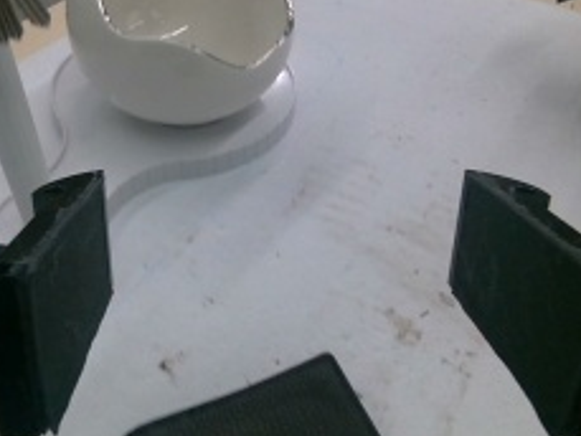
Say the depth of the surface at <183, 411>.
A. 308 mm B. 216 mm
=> B
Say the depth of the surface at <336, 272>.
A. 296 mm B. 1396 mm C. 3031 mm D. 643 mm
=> A
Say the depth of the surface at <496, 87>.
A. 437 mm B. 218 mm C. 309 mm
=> A
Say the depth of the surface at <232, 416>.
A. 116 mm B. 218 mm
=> B
